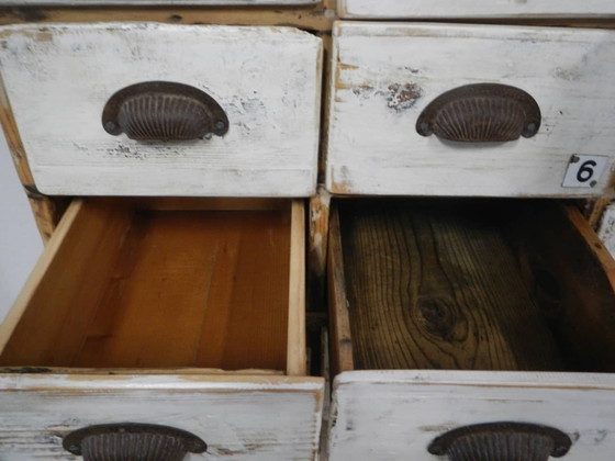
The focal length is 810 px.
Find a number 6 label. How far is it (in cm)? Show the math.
Pixel: (584, 170)
Edges: (561, 184), (607, 157)
Size in the image = √((607 - 561)² + (184 - 157)²) = 53 px
True size ≈ 4.3 cm
Distance = focal length × true size / size in the image = 810 × 4.3 / 53 = 65.7 cm
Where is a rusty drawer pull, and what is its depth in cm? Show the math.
Pixel: (164, 112)
Edges: (103, 110), (226, 116)
Size in the image = √((226 - 103)² + (116 - 110)²) = 123 px
True size ≈ 9.0 cm
Distance = focal length × true size / size in the image = 810 × 9.0 / 123 = 59.3 cm
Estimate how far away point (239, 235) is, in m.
0.840
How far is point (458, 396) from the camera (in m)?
0.557
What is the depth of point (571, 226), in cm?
70.6
